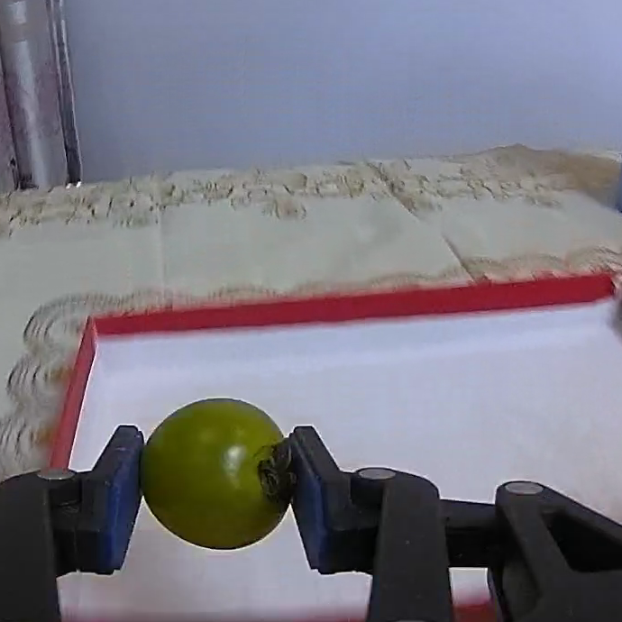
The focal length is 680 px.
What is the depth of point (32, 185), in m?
1.11
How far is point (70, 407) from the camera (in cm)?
28.5
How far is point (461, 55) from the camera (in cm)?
105.6
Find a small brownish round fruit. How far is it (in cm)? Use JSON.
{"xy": [203, 455], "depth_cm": 13.2}
